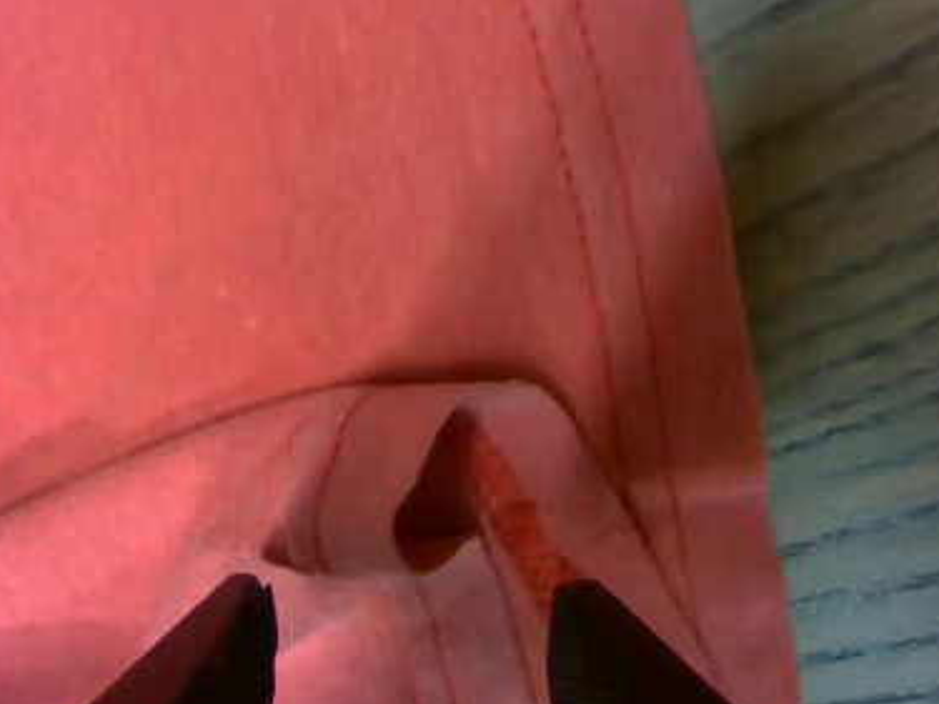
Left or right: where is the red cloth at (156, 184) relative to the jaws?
left
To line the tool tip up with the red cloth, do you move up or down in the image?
up
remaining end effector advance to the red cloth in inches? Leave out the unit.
2
